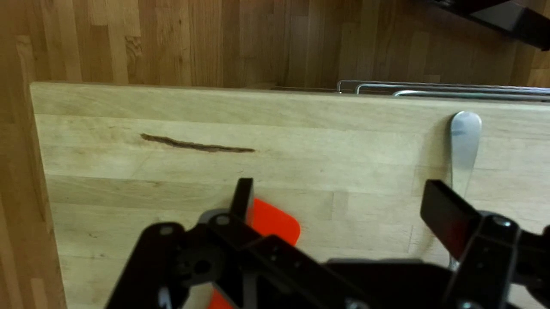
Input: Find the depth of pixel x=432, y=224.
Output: I'd estimate 15.0 cm.
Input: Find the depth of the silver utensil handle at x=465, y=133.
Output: I'd estimate 21.0 cm.
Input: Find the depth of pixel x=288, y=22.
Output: I'd estimate 104.7 cm.
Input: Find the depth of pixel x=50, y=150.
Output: I'd estimate 23.5 cm.
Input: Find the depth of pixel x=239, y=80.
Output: I'd estimate 110.4 cm.
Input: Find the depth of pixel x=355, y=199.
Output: I'd estimate 23.2 cm.
